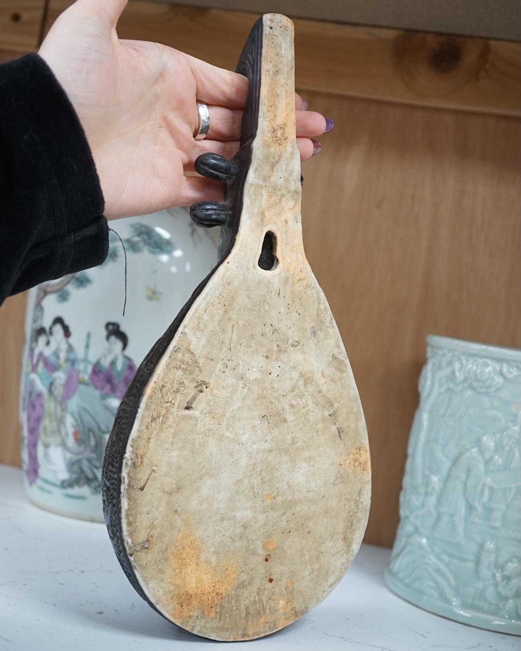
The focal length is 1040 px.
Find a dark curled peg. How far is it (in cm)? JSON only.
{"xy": [216, 167], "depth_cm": 53.8}
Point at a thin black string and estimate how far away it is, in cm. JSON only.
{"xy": [125, 269], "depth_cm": 58.7}
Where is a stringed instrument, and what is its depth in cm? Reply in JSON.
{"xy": [244, 405], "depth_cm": 51.3}
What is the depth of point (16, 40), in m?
0.725
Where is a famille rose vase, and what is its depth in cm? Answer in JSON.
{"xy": [98, 351], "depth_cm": 64.7}
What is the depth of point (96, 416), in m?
0.652
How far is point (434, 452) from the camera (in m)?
0.616
